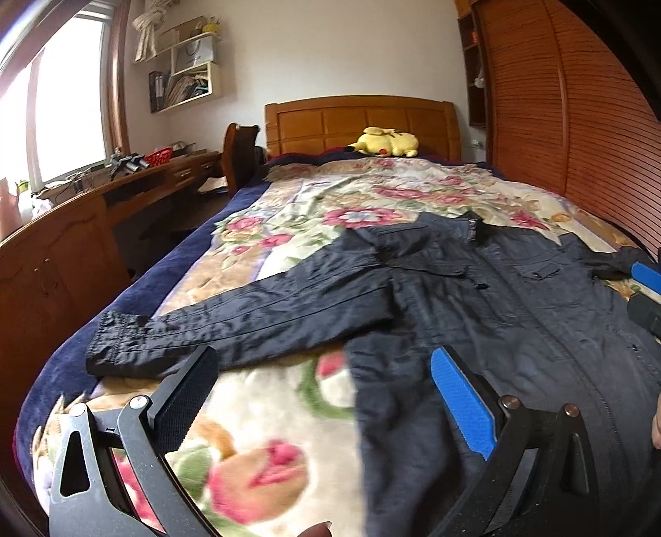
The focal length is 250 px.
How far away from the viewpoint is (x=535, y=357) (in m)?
0.190

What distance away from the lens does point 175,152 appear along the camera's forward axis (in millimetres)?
1522

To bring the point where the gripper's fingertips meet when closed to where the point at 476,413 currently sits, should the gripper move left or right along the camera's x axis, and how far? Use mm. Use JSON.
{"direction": "right", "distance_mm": 50}

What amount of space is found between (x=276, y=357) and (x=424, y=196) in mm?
783

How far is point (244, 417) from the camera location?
19.7 cm

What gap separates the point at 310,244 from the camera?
0.509 meters

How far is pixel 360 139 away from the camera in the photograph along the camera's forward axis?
1417mm

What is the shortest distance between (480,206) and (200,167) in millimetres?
1607

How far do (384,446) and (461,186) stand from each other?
3.591 ft

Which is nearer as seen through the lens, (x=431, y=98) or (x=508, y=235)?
(x=508, y=235)

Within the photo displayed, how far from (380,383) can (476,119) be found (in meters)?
2.089

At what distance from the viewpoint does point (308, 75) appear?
139.8cm

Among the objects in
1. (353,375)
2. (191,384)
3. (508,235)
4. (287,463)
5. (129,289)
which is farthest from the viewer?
(508,235)

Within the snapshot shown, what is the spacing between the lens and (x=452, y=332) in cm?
25.5

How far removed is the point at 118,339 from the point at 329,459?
0.280m

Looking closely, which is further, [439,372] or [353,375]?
[353,375]

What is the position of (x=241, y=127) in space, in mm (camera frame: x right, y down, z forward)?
(-392, -705, 999)

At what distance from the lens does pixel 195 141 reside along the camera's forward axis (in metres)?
1.628

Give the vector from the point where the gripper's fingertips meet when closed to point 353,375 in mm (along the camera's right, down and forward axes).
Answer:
(26, 55, 94)

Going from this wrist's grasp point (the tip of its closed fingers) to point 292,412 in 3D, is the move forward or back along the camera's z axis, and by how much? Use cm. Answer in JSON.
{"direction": "forward", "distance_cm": 7.1}

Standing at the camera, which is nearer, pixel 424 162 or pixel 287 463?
pixel 287 463

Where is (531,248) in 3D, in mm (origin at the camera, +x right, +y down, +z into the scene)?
(437, -65, 410)

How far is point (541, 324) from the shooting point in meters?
0.241

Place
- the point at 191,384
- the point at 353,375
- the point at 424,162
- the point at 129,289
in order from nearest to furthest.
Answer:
the point at 191,384
the point at 353,375
the point at 129,289
the point at 424,162

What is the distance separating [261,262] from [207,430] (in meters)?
0.322

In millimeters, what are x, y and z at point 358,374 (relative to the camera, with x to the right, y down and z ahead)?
(31, 89, 225)

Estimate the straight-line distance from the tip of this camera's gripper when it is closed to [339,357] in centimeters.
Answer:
13.9
